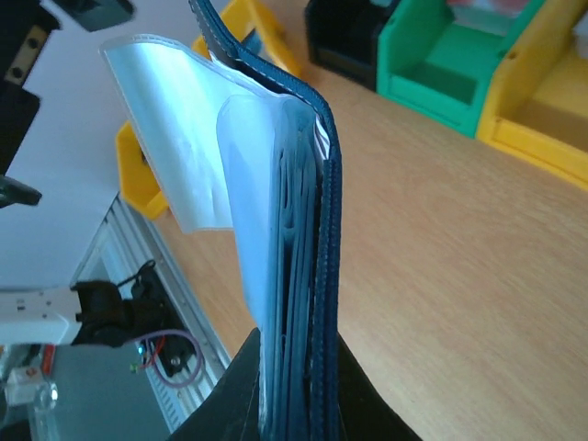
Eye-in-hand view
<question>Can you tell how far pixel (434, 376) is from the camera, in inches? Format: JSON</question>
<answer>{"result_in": 13.5}</answer>
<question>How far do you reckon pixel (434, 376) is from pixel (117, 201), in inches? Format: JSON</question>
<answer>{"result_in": 27.3}</answer>
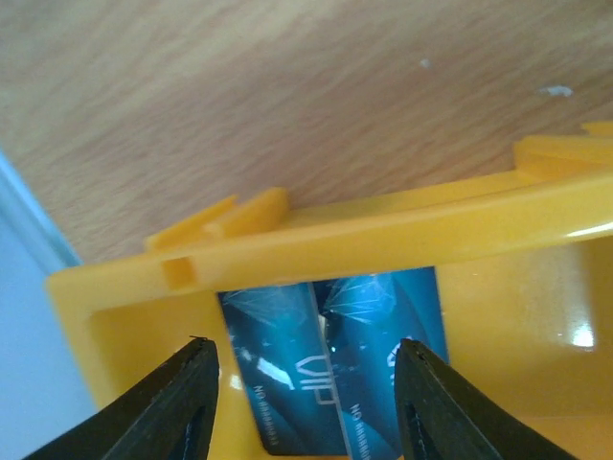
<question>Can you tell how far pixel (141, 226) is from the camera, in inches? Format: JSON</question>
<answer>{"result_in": 6.5}</answer>
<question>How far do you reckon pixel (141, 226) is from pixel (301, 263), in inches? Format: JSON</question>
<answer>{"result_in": 4.7}</answer>
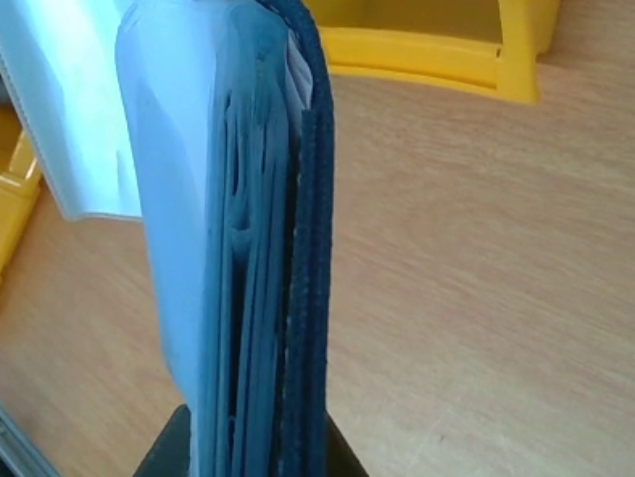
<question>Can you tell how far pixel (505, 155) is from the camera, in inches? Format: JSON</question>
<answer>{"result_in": 12.1}</answer>
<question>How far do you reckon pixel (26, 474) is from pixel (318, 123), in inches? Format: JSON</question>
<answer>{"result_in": 25.1}</answer>
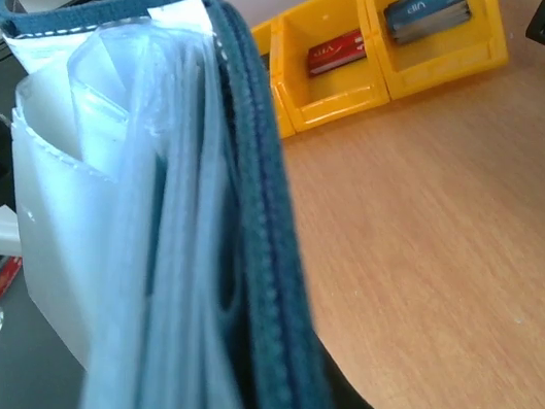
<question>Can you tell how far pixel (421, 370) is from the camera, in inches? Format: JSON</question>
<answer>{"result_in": 14.1}</answer>
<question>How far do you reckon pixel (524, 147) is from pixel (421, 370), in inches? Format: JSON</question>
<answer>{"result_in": 9.1}</answer>
